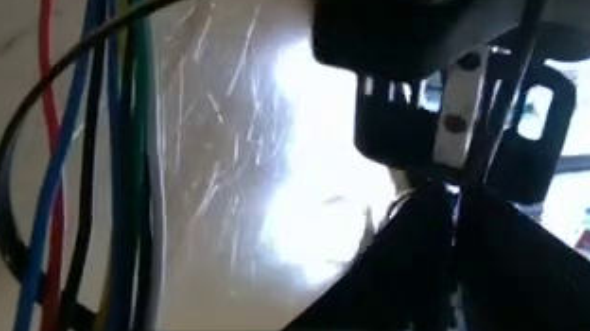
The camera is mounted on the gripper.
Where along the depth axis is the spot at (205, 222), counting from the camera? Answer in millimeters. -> Estimated at 248 millimeters.
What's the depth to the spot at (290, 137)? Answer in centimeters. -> That's 33.7 centimeters.
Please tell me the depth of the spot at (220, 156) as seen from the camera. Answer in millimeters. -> Maybe 263 millimeters.
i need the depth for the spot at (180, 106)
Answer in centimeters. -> Close to 23.6 centimeters.
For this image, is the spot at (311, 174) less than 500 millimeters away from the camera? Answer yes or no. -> Yes.
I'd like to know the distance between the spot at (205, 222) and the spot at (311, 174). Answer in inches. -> It comes to 4.8 inches.
